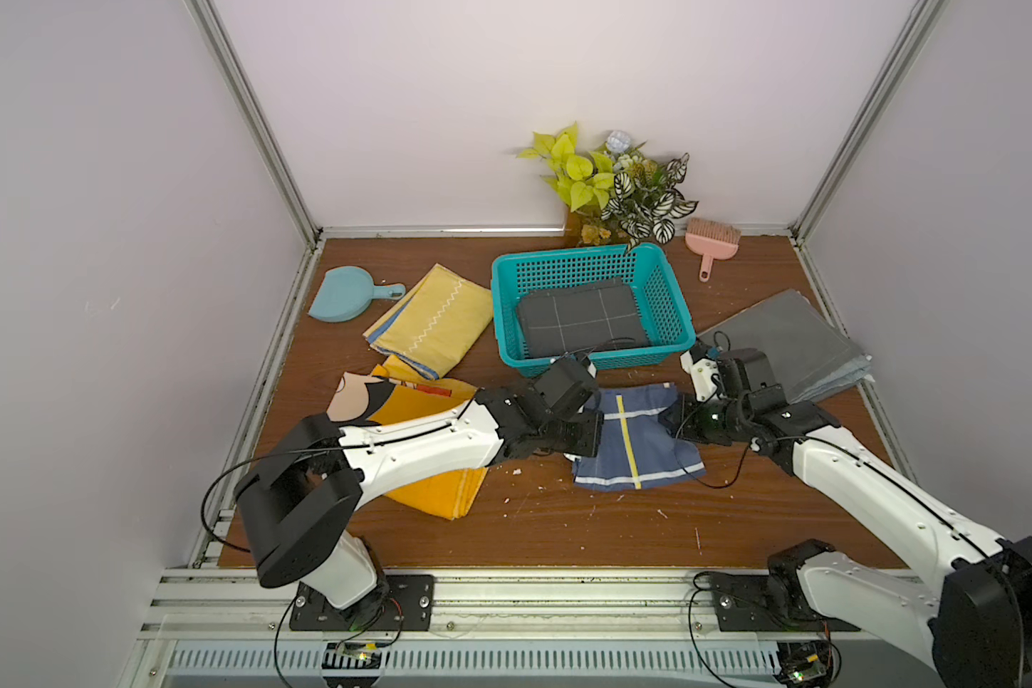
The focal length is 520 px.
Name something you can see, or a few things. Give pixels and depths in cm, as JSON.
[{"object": "dark grey checked pillowcase", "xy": [600, 315], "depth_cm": 106.2}, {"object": "olive yellow zigzag pillowcase", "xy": [429, 327], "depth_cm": 105.1}, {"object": "artificial potted plant", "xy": [602, 209], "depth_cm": 92.6}]
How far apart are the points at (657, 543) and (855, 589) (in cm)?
29.6
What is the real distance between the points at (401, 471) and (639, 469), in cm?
46.6
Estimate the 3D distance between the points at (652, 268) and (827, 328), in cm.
36.8
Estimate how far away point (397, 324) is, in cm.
106.1
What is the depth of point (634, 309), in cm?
107.5
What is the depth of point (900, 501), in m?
0.48
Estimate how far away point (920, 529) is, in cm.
45.5
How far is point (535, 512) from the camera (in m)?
0.83
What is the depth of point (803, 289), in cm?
112.3
